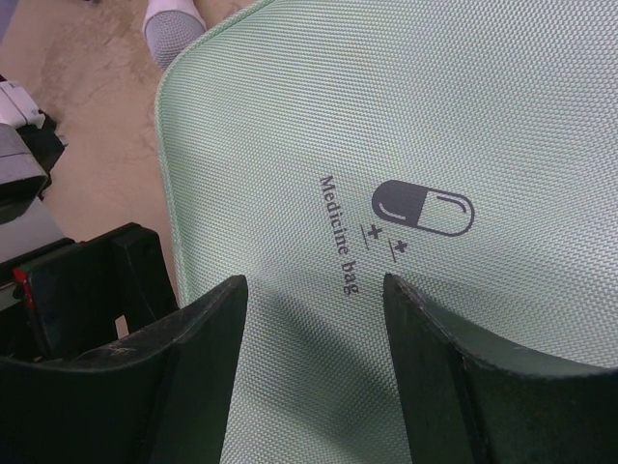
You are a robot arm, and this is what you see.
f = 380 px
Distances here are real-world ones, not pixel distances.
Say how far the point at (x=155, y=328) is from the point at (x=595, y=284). Straight line: 134 mm.
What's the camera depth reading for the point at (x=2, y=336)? 166 mm, roughly.
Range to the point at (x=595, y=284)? Its depth is about 123 mm.
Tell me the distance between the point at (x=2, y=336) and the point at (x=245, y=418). Looks like 113 mm.
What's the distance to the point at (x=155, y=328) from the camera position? 91 mm.
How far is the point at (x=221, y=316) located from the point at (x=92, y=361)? They're about 46 mm apart.
